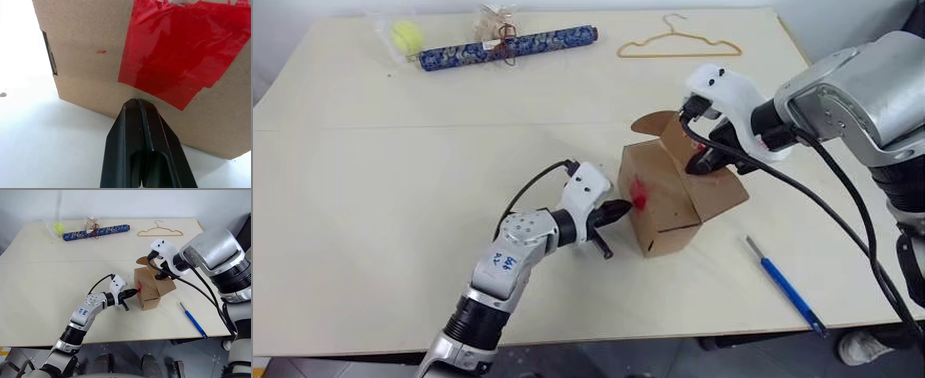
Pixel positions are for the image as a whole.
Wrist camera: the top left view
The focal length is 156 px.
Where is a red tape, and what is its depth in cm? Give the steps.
Location: (185, 50)
Endpoints: (123, 55), (237, 55)
Size in the image = 237 − 123 = 114 px
Actual size ≈ 4.8 cm
Depth = focal length × actual size / size in the image = 156 × 4.8 / 114 = 6.6 cm
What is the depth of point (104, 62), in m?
0.084
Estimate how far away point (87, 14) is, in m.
0.070
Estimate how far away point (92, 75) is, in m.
0.093
